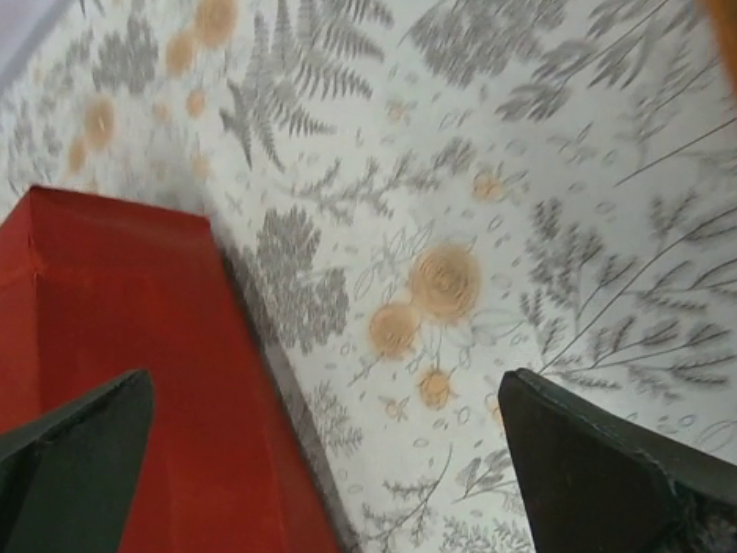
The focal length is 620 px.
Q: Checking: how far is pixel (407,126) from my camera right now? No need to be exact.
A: 326 mm
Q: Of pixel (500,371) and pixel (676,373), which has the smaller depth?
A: Pixel (676,373)
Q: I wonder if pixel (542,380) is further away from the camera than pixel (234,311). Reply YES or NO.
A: NO
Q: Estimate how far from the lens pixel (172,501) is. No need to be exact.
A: 284 mm
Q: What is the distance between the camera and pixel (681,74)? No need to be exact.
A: 255 mm
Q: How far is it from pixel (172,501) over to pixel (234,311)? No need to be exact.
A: 127 mm
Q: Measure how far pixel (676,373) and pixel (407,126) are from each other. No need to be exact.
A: 173 mm
